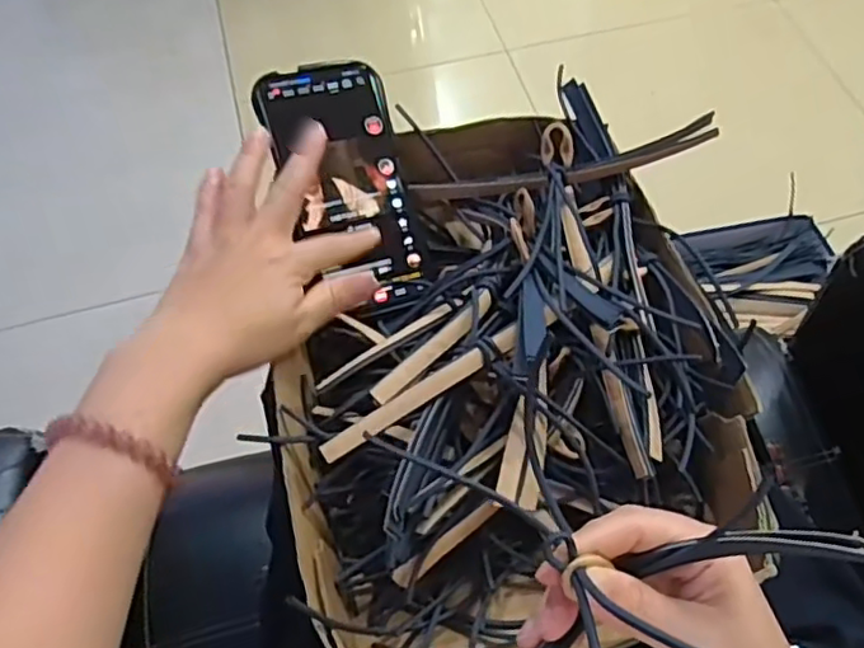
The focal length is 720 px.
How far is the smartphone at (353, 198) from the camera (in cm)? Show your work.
Edges: (311, 65), (378, 308)
True span parallel to the image plane ≈ 16.4 cm
Apparent span = sqrt((378 - 311)^2 + (308 - 65)^2) = 252 px
Distance = focal length * true span / apparent span = 720 * 16.4 / 252 = 46.9 cm
